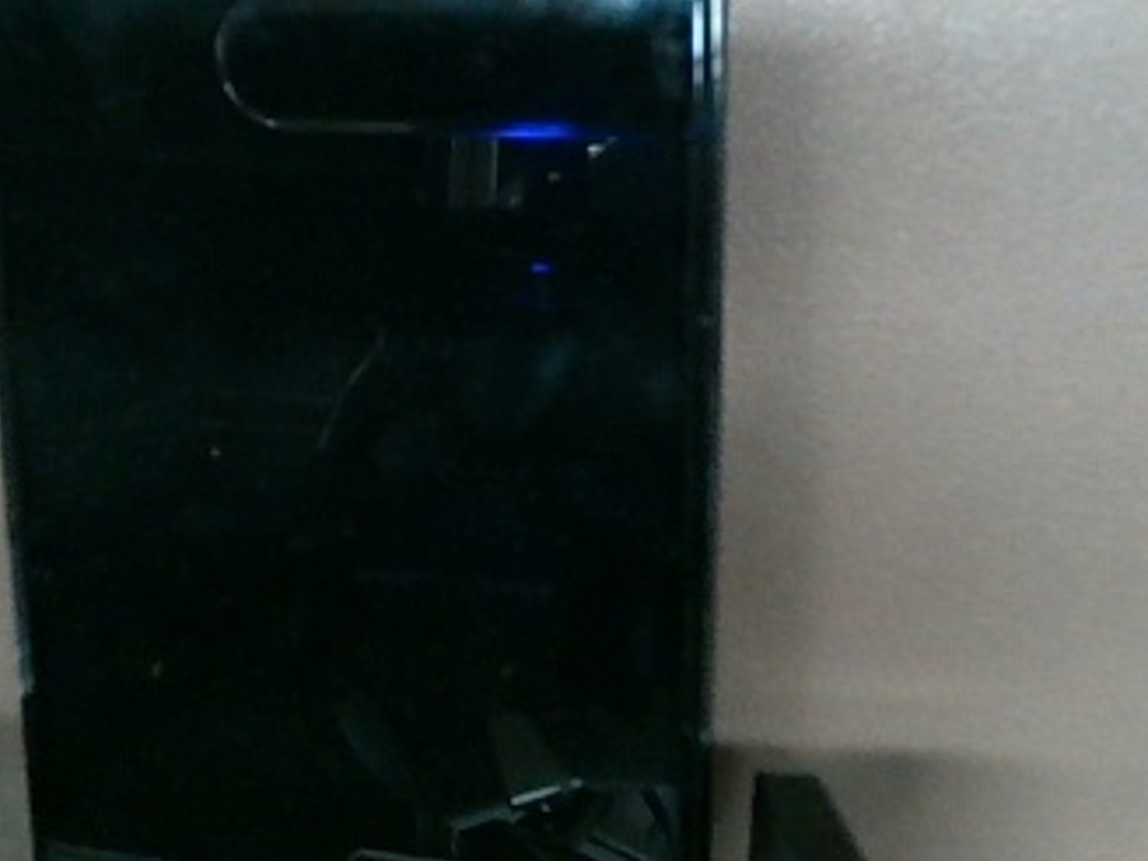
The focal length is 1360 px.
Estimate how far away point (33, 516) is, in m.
0.130
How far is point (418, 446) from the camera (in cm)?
12.4
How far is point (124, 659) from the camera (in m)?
0.132
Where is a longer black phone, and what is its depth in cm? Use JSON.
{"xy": [355, 477], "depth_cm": 12.5}
